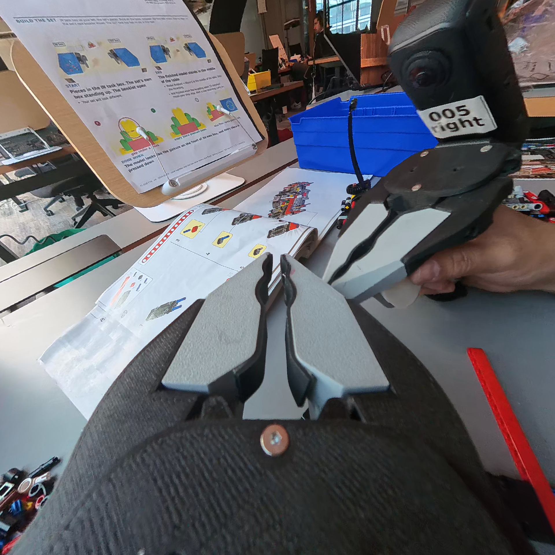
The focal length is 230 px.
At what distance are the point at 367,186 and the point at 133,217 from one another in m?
0.452

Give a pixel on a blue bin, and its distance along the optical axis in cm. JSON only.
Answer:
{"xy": [360, 141], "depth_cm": 42.1}

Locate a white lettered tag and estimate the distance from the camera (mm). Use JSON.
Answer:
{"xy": [456, 118], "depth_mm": 147}

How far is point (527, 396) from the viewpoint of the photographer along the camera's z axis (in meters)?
0.158

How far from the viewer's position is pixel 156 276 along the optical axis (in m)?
0.291

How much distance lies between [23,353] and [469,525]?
1.239 feet

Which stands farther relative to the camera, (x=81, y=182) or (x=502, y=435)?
(x=81, y=182)

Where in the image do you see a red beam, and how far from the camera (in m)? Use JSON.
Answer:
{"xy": [510, 435], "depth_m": 0.139}

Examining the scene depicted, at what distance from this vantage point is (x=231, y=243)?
0.297 metres

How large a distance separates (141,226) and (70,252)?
124 millimetres

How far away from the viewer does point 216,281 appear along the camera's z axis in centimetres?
26.6

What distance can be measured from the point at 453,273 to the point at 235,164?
0.410m

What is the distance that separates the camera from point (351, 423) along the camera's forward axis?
2.08 inches

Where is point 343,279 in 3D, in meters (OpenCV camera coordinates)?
(0.043, 0.001, 0.152)

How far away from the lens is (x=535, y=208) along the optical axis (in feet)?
0.861

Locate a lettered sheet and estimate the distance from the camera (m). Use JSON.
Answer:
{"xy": [135, 90], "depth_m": 0.355}

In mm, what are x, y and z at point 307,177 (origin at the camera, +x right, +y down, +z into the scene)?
(63, -213, 494)

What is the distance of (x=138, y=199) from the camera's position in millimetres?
350

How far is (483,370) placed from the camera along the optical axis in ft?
0.550

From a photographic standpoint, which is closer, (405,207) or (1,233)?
(405,207)

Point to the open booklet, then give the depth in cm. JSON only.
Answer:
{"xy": [180, 264], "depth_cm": 29.4}

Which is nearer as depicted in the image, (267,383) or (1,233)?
(267,383)

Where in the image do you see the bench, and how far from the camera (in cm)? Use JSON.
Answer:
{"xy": [420, 345], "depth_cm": 19.5}
